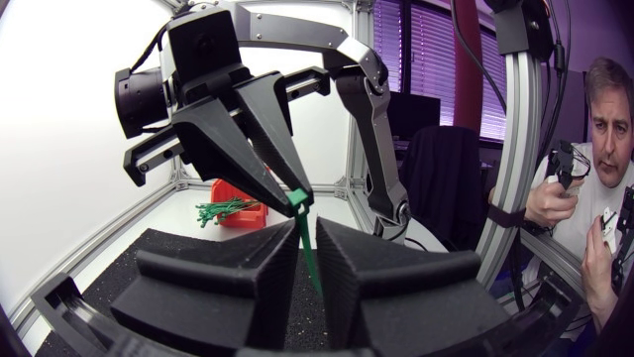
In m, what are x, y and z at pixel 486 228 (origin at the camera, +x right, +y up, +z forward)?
(0.182, -0.068, 0.167)

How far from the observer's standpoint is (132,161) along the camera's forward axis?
0.373ft

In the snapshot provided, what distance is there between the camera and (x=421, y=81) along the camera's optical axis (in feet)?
7.969

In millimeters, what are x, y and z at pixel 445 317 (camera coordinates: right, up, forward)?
(25, -28, 27)

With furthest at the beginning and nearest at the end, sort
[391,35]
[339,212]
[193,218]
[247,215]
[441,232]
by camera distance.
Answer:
1. [391,35]
2. [441,232]
3. [339,212]
4. [193,218]
5. [247,215]

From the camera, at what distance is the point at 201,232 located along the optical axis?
54.0 cm

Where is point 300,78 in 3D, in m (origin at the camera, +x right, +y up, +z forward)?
(-0.006, 0.066, 0.170)

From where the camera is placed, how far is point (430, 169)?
957mm

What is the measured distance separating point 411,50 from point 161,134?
2.937 m

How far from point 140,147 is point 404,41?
9.001 ft

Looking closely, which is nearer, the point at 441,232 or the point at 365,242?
the point at 365,242

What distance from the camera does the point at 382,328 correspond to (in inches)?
1.12

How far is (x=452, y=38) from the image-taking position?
2240 millimetres

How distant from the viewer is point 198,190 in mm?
827

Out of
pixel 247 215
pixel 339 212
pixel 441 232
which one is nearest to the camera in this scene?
pixel 247 215

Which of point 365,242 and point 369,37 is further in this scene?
point 369,37

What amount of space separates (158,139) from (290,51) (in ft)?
2.443

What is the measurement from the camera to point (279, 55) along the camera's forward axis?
762 mm

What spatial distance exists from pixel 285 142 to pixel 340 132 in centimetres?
75.0

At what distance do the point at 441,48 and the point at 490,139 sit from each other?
1481mm

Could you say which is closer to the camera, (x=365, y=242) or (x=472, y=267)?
(x=472, y=267)

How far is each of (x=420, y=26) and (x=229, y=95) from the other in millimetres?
3093

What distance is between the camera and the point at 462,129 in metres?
0.934
